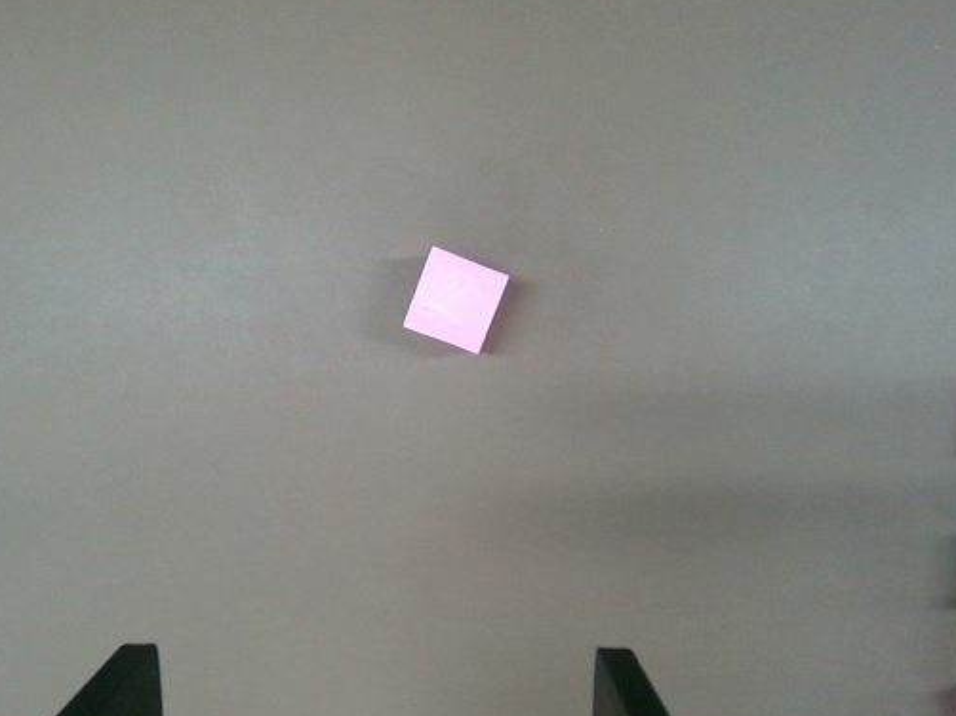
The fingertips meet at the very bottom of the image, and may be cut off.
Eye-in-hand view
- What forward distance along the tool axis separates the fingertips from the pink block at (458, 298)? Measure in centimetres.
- Around 39.1 cm to go.
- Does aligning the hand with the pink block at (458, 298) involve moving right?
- Yes
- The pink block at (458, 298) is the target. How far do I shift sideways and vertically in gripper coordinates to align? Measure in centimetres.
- It's 3.5 cm to the right and 11.2 cm up.
